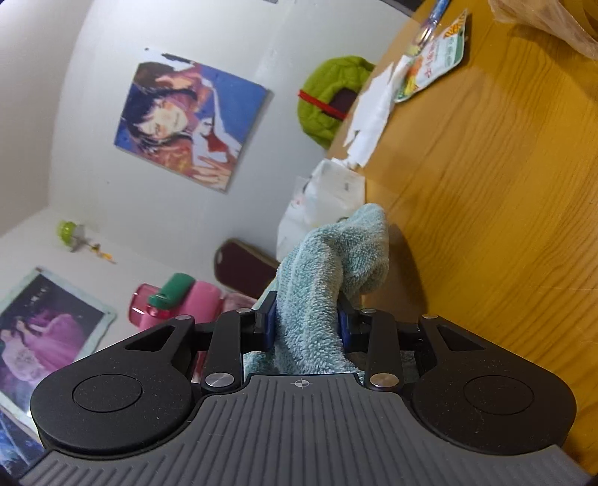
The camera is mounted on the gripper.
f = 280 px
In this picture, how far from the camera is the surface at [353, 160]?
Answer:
18.3 inches
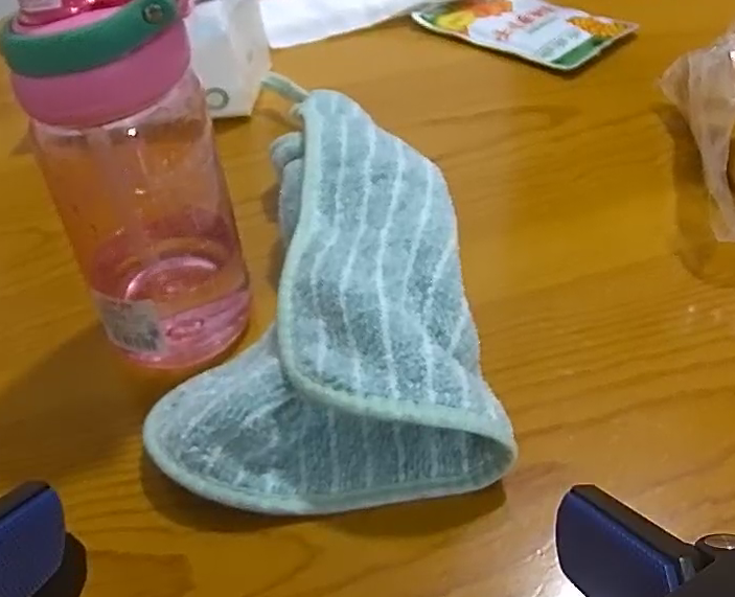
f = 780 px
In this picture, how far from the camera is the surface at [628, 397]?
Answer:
12.6 inches
